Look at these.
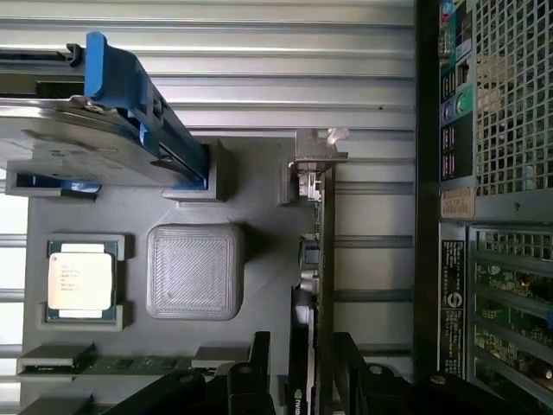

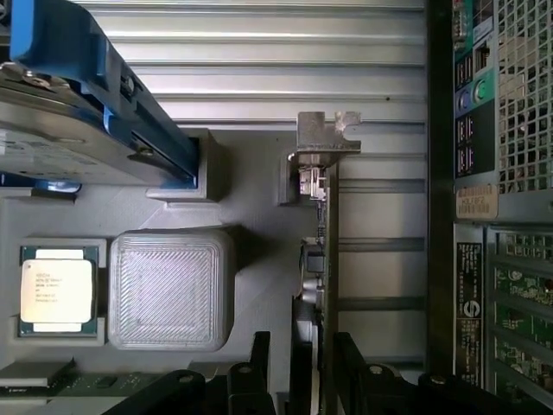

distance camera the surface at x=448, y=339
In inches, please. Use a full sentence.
The distance between the camera and the surface at x=448, y=339 comes out to 8.2 inches.
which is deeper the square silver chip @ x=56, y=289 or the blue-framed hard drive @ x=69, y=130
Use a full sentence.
Given the square silver chip @ x=56, y=289 and the blue-framed hard drive @ x=69, y=130, the farther one from the lens is the square silver chip.
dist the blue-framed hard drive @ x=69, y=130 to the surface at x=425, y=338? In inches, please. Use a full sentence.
The vector from the blue-framed hard drive @ x=69, y=130 to the surface at x=425, y=338 has a length of 9.0 inches.
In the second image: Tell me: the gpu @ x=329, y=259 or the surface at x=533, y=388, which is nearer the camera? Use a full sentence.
For the gpu @ x=329, y=259 versus the surface at x=533, y=388, closer to the camera is the gpu @ x=329, y=259.
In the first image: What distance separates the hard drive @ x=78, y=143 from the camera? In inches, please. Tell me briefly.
The hard drive @ x=78, y=143 is at a depth of 4.9 inches.
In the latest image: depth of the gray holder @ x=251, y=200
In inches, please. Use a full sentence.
The distance from the camera to the gray holder @ x=251, y=200 is 8.7 inches.
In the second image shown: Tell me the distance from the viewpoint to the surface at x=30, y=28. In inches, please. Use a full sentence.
The range from the camera to the surface at x=30, y=28 is 2.4 inches.
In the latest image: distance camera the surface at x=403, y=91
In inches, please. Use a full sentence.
The distance from the camera to the surface at x=403, y=91 is 9.1 inches.
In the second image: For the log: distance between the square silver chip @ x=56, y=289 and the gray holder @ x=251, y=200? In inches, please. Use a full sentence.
The 3D distance between the square silver chip @ x=56, y=289 and the gray holder @ x=251, y=200 comes to 5.0 inches.
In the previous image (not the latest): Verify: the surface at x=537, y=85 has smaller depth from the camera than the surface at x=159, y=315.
nope
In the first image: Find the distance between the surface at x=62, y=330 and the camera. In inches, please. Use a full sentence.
The camera is separated from the surface at x=62, y=330 by 9.1 inches.
